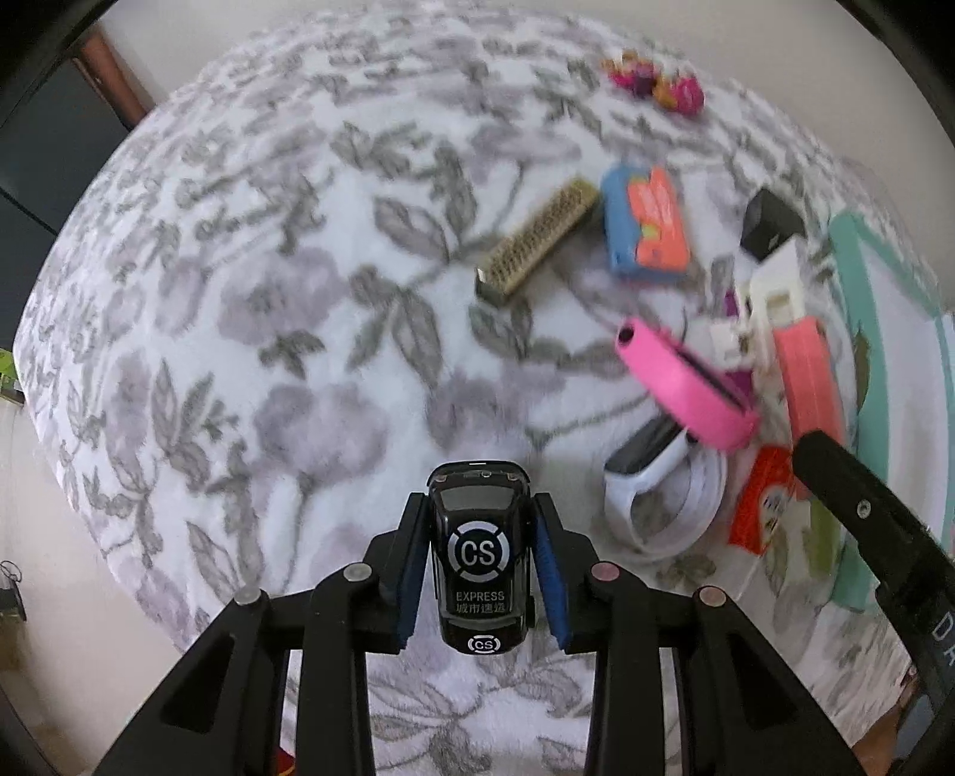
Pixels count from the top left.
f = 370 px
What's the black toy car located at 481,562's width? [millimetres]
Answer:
Probably around 29 mm.
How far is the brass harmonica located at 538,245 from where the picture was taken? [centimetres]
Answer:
Around 14.3 cm.
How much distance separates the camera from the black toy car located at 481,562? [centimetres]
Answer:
I'd estimate 9.8 cm.
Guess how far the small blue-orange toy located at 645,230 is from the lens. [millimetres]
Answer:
That's 145 mm.
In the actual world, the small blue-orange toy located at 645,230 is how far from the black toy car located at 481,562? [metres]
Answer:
I get 0.157 m.
